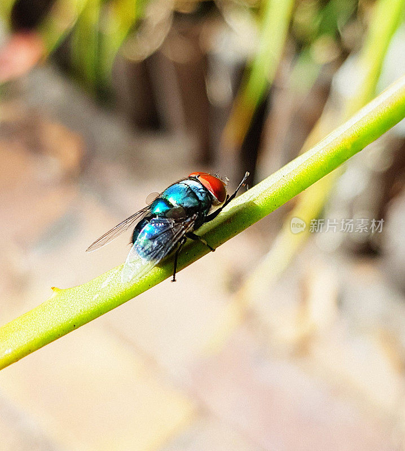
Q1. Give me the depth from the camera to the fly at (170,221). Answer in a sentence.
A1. The camera is 6.3 cm from the fly at (170,221).

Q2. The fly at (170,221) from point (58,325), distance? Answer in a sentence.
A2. They're about 2.2 cm apart.

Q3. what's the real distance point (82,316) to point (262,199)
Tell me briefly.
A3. About 1.2 cm apart.

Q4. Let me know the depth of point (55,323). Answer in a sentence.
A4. It's about 4.2 cm away.

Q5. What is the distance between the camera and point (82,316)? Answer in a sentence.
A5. The camera is 4.3 cm from point (82,316).

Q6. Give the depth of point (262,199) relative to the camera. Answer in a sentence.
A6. That's 4.4 cm.

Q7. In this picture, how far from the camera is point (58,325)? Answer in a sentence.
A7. It's 4.2 cm away.

